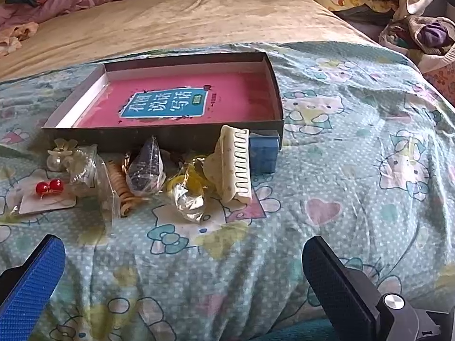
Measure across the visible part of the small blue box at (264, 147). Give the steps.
Real size ≈ 4.8 cm
Edge pixels: (264, 130), (264, 175)
Size in pixels = 175 - 130 = 45 px
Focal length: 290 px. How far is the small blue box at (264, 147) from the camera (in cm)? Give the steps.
Depth = focal length · real size / size in pixels = 290 · 4.8 / 45 = 30.9 cm
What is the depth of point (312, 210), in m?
0.251
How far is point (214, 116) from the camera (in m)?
0.388
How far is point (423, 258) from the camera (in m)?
0.196
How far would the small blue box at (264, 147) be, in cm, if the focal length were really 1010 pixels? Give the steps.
Depth = focal length · real size / size in pixels = 1010 · 4.8 / 45 = 107.7 cm
